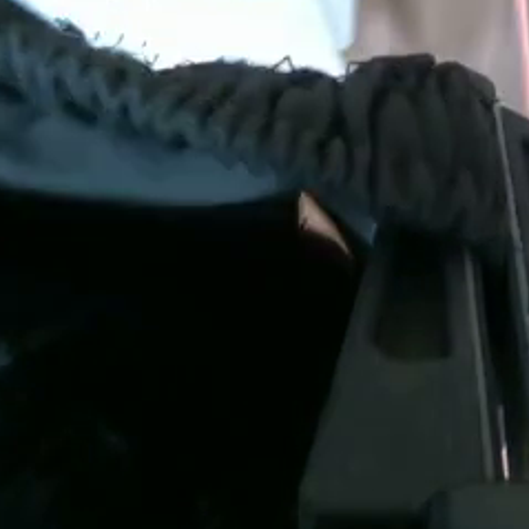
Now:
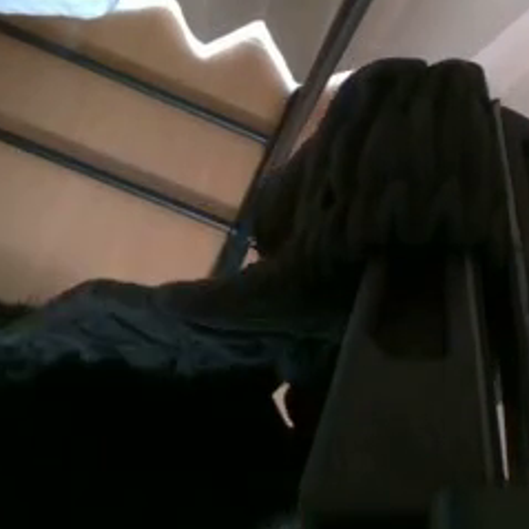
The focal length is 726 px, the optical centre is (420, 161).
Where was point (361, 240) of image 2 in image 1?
on the gripper
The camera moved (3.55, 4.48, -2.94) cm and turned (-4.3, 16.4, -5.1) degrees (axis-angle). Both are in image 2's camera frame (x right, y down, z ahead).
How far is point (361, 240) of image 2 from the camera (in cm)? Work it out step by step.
In image 1: it moves with the camera, so can't triangulate
Depth ≈ 9.5 cm
